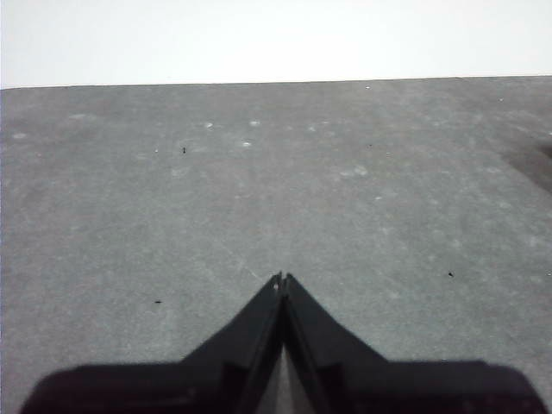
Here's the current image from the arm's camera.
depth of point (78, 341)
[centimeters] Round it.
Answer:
approximately 24cm
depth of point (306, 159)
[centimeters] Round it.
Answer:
approximately 46cm
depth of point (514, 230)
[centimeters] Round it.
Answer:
approximately 35cm
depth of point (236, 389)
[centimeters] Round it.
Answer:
approximately 6cm
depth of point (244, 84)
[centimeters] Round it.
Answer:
approximately 71cm
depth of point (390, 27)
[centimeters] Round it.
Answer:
approximately 70cm
